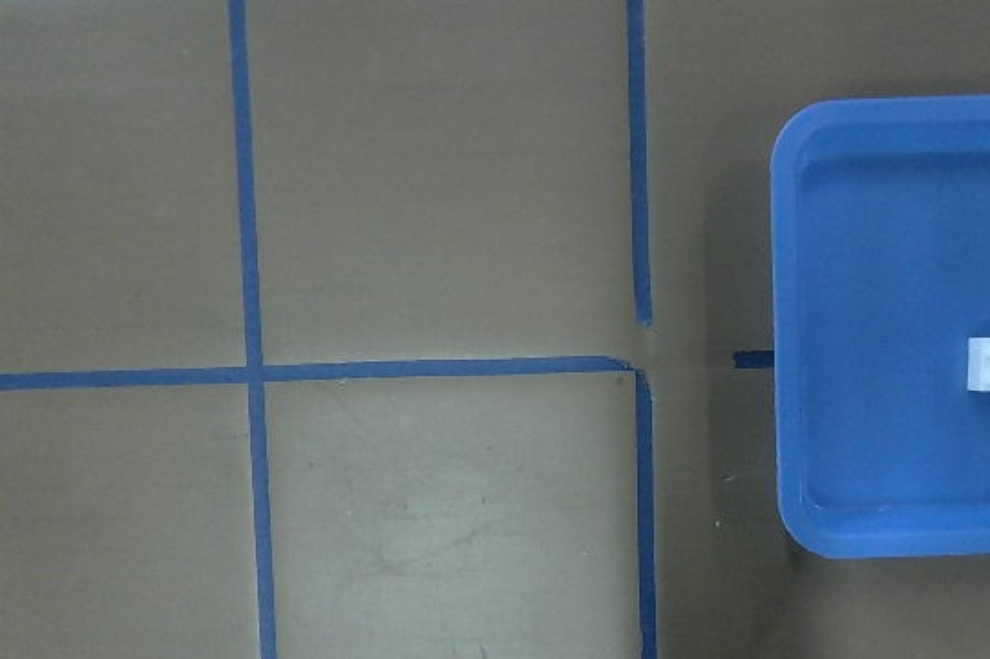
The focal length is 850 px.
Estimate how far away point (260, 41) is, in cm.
51.2
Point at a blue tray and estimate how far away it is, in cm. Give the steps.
Pixel: (939, 221)
Endpoints: (968, 98), (979, 550)
Size in the image = √((979 − 968)² + (550 − 98)²) = 452 px
Physical size ≈ 26.2 cm
Depth = focal length × physical size / size in the image = 850 × 26.2 / 452 = 49.3 cm
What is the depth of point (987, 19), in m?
0.510
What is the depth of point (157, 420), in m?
0.528
